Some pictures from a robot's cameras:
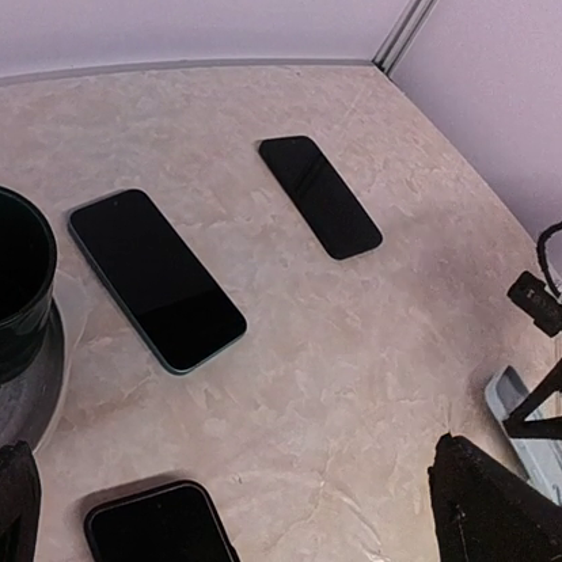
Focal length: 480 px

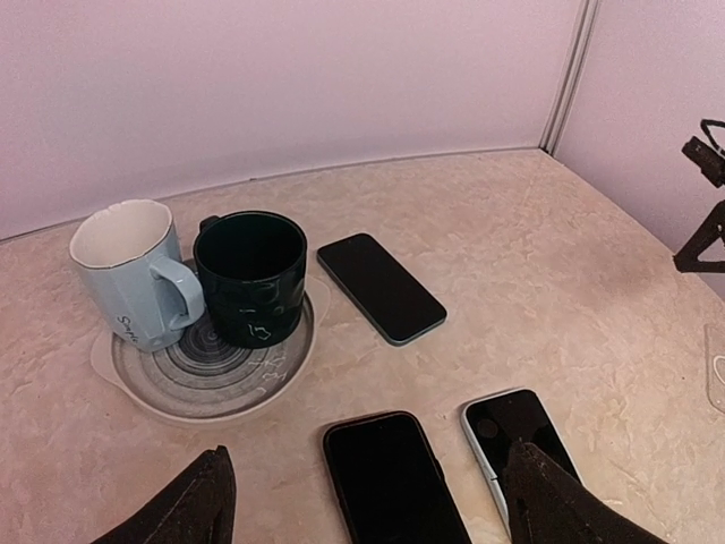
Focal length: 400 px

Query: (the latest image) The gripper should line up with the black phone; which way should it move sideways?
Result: right
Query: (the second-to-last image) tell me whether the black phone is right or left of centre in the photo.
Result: left
